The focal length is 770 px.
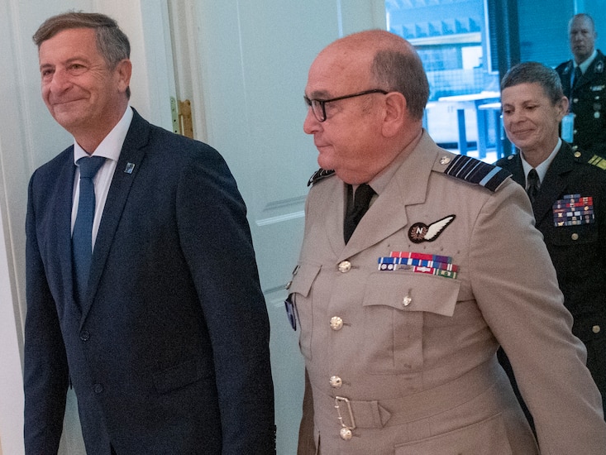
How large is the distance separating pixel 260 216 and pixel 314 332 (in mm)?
954

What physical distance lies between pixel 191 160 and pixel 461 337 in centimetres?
69

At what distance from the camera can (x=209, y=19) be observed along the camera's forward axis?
2.25 meters

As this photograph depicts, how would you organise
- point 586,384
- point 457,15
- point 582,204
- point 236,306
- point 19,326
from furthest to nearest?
point 457,15, point 582,204, point 19,326, point 236,306, point 586,384

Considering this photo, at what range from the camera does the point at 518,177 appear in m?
2.46

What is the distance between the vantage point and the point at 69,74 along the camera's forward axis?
170cm

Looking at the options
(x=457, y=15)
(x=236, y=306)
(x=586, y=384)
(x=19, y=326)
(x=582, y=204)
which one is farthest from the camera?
(x=457, y=15)

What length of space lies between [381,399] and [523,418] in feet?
1.00

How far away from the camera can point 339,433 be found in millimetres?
1458

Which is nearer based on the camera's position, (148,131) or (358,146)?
(358,146)

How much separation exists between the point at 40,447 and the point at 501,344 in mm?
1126

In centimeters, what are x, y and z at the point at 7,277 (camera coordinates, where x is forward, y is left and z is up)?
(195, 75, -13)

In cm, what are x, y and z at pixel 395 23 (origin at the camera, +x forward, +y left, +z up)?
(764, -92, 202)

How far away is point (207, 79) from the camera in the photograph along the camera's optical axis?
2.25m

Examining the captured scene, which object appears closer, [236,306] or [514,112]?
[236,306]

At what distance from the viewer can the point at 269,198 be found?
95.8 inches

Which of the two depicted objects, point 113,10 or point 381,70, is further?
point 113,10

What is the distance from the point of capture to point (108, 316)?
1.65 m

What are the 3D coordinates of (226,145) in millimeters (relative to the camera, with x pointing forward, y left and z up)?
(2296, 229, 245)

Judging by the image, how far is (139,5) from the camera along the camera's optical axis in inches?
81.5

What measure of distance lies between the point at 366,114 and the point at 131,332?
680 mm

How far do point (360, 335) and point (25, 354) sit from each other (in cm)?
89

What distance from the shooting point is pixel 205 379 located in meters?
1.67
